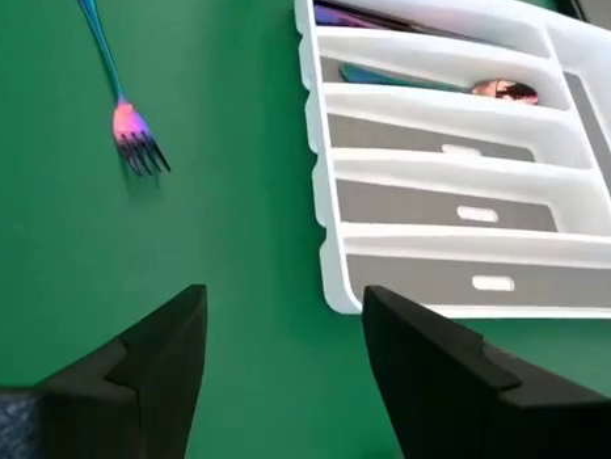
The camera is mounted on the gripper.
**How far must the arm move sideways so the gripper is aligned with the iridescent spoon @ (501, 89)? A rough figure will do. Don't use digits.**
Right twenty-three centimetres

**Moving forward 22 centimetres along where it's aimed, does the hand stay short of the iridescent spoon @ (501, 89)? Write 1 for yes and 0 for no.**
1

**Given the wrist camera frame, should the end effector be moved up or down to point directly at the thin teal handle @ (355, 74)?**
Up

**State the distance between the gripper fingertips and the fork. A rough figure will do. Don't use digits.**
Twenty centimetres

